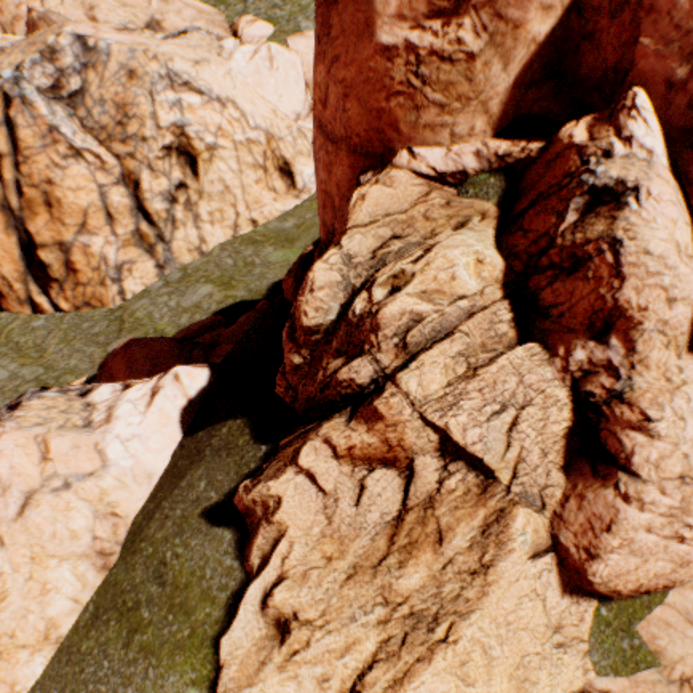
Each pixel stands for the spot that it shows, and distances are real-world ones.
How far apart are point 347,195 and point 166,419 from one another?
4729 millimetres

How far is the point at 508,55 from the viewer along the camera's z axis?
6817mm

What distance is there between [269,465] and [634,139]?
223 inches

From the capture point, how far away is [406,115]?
23.5 ft

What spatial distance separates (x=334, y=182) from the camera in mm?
8573

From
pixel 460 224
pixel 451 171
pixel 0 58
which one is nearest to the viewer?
pixel 460 224

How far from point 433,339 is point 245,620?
3957 millimetres

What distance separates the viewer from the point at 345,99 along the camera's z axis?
24.9 ft

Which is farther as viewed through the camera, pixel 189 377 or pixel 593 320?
pixel 189 377

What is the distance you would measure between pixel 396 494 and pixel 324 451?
102 cm

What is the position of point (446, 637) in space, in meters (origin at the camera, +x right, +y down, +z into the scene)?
(1.04, 3.05, 4.99)

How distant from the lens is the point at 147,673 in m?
5.88

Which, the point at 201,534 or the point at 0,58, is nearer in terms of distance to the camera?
the point at 201,534

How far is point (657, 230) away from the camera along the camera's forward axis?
5.28 m

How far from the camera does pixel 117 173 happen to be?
763 inches

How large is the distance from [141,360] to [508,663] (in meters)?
12.4

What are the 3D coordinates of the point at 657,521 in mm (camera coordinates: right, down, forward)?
(3225, 1822, 5000)

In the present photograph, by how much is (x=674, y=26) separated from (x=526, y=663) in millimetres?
7002

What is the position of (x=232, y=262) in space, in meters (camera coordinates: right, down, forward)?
(-4.35, -3.09, 20.32)

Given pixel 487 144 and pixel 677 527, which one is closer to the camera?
pixel 677 527

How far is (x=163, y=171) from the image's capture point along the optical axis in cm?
1985

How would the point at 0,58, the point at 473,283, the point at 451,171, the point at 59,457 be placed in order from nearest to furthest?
the point at 473,283
the point at 451,171
the point at 59,457
the point at 0,58

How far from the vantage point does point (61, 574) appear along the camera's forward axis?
702cm
